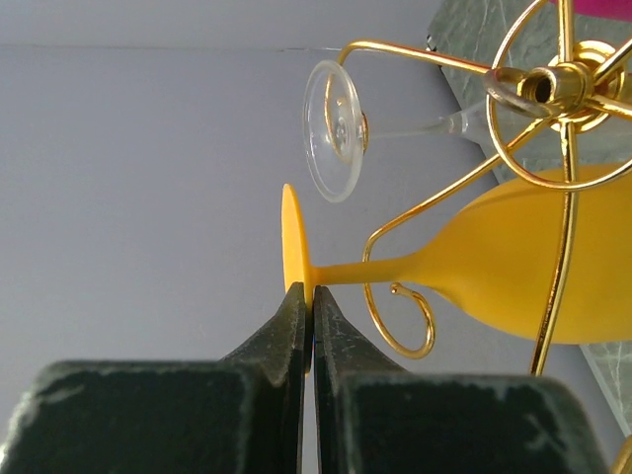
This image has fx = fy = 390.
1. Can you see whether the point at (x=58, y=261) or the point at (x=323, y=224) is farther from the camera? Return JSON.
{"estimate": "point at (x=323, y=224)"}
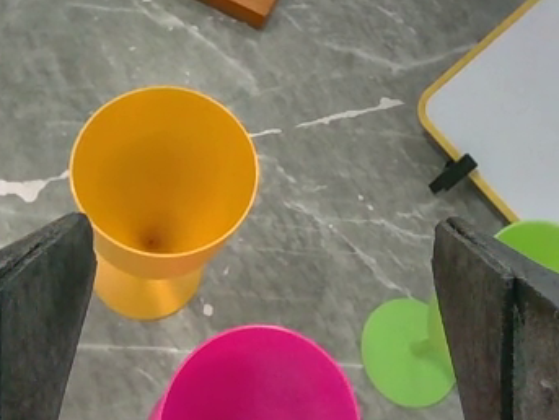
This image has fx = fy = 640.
2. Can you see whether the point at (x=56, y=72) or the point at (x=242, y=215) is farther from the camera? Return JSON.
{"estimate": "point at (x=56, y=72)"}
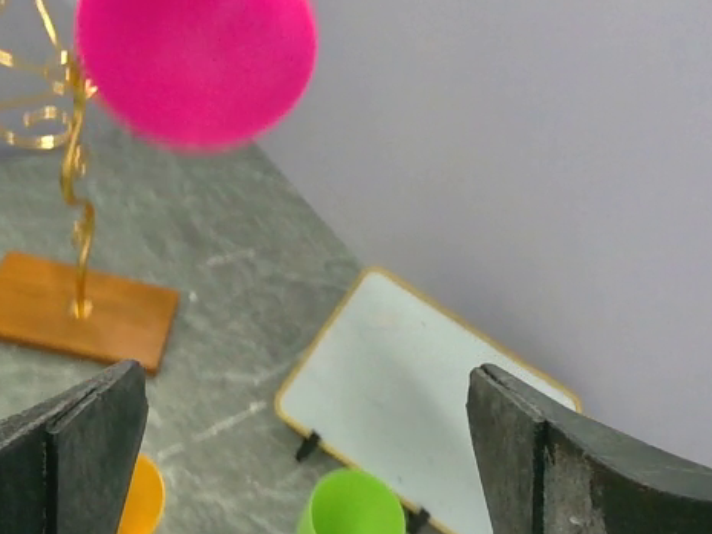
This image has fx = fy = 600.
3. Can you see whether the point at (x=553, y=25) or the point at (x=172, y=112) is farther from the camera? Return JSON.
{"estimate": "point at (x=553, y=25)"}
